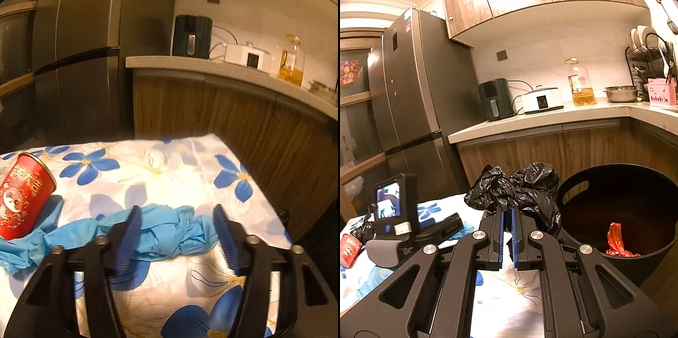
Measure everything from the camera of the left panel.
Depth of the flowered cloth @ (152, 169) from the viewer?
I'd say 0.239 m.
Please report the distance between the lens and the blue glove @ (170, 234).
0.116 m, roughly.
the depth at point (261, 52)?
About 0.540 m.
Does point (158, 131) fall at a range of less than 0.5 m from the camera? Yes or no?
No.
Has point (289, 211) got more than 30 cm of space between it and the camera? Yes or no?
Yes.
